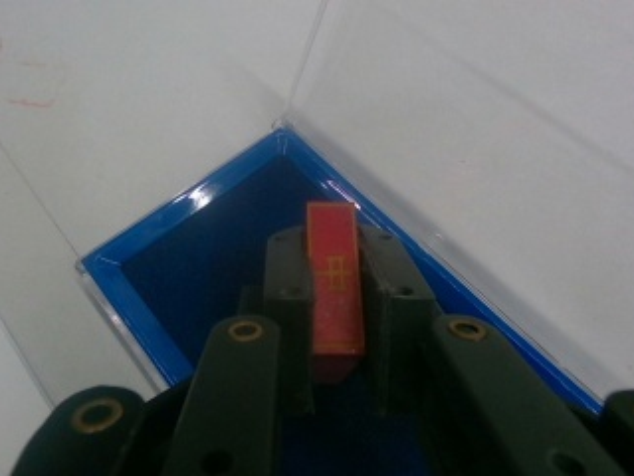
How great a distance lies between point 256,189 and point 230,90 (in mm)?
65

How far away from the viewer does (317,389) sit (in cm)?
11.2

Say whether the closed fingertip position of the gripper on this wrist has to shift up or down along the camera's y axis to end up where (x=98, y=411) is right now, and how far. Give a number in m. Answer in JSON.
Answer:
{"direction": "down", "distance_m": 0.017}

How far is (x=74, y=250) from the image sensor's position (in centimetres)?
14.5

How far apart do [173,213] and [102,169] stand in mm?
49

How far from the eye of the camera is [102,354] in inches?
5.13

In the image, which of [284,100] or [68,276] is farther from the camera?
[284,100]

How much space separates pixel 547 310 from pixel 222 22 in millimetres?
185

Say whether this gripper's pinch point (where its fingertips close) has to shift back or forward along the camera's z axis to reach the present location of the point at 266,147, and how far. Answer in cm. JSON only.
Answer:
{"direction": "forward", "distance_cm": 3.7}

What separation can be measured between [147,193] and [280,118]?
0.062m

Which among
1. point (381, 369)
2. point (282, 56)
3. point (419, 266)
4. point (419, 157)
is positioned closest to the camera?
point (381, 369)

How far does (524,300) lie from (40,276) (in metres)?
0.164

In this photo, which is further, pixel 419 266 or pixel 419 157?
pixel 419 157

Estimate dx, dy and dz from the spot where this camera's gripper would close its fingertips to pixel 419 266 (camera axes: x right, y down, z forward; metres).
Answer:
(0.029, 0.002, 0.020)

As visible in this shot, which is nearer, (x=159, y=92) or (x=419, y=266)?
(x=419, y=266)

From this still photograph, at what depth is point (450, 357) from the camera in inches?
2.53

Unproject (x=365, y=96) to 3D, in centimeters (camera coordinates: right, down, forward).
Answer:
(2.1, -6.1, 18.7)

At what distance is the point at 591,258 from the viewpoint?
158mm

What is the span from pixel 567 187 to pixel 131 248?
0.161m

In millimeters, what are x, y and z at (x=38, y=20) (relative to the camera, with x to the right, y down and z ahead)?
(-134, -104, 197)

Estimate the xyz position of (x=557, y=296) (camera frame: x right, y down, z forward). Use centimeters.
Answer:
(8.1, 2.0, 15.1)

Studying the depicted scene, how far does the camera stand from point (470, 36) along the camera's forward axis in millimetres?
208

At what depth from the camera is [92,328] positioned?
0.438 ft

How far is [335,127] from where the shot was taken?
0.178 meters

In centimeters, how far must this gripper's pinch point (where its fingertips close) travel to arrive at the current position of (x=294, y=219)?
3.1

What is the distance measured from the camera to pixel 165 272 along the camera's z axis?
5.03 inches

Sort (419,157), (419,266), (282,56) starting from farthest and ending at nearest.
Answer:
(282,56) > (419,157) > (419,266)
